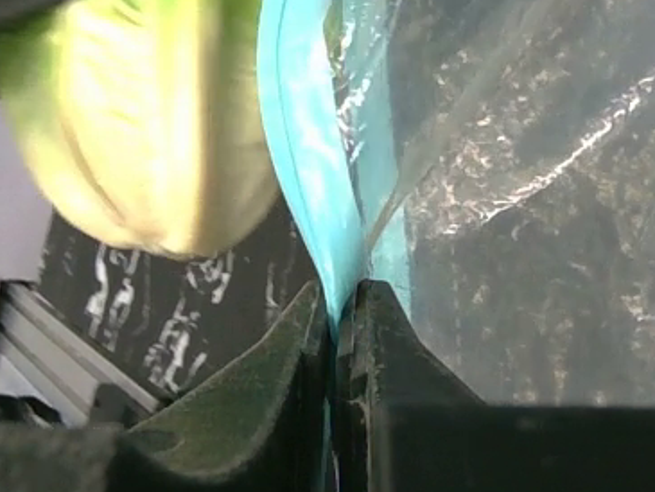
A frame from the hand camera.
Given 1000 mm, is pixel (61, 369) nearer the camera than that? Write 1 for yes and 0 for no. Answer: 1
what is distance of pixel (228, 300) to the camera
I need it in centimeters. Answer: 48.9 cm
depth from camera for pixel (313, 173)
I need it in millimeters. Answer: 134 mm
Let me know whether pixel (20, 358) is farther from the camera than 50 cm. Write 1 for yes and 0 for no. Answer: 1
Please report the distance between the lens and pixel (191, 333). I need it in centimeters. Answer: 51.4 cm
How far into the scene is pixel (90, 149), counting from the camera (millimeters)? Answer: 250 mm
